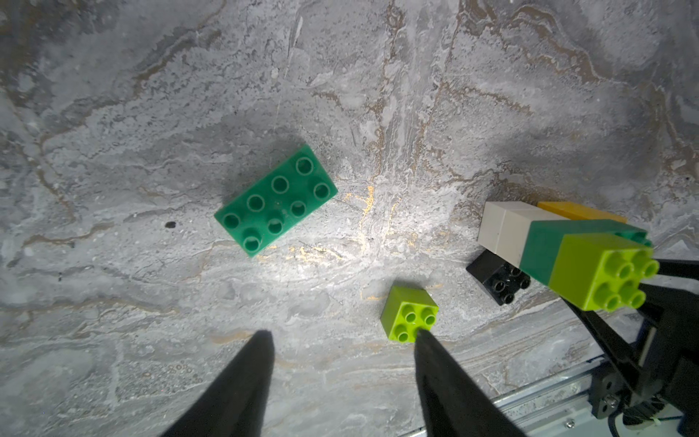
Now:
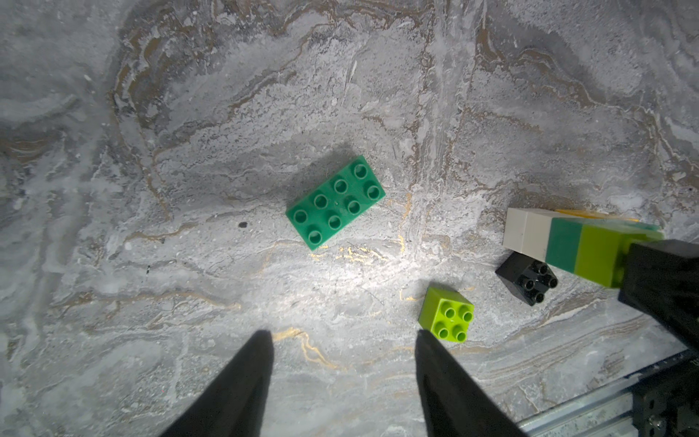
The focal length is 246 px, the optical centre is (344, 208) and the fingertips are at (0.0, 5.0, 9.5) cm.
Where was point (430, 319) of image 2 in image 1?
[390, 322]
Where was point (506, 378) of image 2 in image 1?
[470, 367]
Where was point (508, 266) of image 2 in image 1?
[480, 265]
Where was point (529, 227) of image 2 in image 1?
[506, 227]
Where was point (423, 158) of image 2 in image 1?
[389, 145]
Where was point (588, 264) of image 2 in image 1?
[564, 275]
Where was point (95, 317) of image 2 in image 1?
[5, 328]
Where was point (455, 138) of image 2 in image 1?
[428, 120]
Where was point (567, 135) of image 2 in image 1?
[561, 117]
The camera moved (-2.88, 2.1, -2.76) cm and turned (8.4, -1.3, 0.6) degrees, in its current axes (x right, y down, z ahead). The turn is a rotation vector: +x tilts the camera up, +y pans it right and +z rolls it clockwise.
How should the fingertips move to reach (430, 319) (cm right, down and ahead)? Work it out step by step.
Match in image 1: (390, 322)
Lens distortion: small
With the camera's turn undone = (390, 322) rotated by (-8.4, 1.3, -0.6) degrees = (401, 369)
Disparity in y = 369 - 319 = 50 px
Pixels from centre = 369 - 208 = 161 px
Depth = (focal length × move down - pixels from centre × move ahead) / disparity = (246 × 2.1 - 161 × (-2.76)) / 50 = (516.6 - (-444.36)) / 50 = 960.96 / 50 = 19.2 cm
Right of the camera ≈ 6.7 cm
Down from the camera ≈ 8.2 cm
Offset = (right, down, depth) - fingertips = (6.7, 8.2, 19.2) - (0.0, 5.0, 9.5) = (6.7, 3.2, 9.7) cm
Between the fingers? no
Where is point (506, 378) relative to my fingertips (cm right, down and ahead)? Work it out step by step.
Match in image 1: (470, 367)
Lens distortion: small
With the camera's turn undone = (470, 367) rotated by (-8.4, 1.3, -0.6) degrees = (495, 425)
Disparity in y = 425 - 378 = 47 px
Pixels from centre = 425 - 208 = 217 px
Depth = (focal length × move down - pixels from centre × move ahead) / disparity = (246 × 2.1 - 217 × (-2.76)) / 47 = (516.6 - (-598.92)) / 47 = 1115.52 / 47 = 23.7 cm
Right of the camera ≈ 15.6 cm
Down from the camera ≈ 15.4 cm
Offset = (right, down, depth) - fingertips = (15.6, 15.4, 23.7) - (0.0, 5.0, 9.5) = (15.6, 10.4, 14.2) cm
Between the fingers? no
